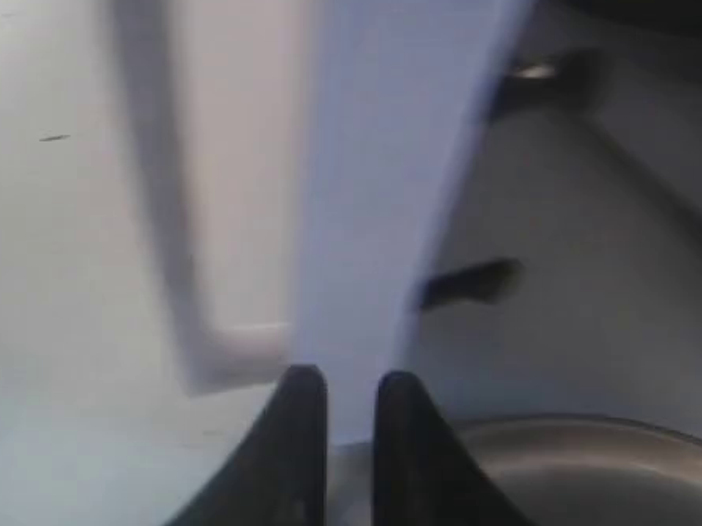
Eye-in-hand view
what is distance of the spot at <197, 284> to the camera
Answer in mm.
342 mm from the camera.
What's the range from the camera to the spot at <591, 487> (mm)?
Approximately 280 mm.
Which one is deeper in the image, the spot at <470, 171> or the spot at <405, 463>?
I think the spot at <470, 171>.
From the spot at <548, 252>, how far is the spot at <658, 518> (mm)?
Around 130 mm, point to point.
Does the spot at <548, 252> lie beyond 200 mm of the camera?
Yes.
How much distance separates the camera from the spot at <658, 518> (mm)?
Looks like 279 mm.
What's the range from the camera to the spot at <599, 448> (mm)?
It's roughly 298 mm from the lens.
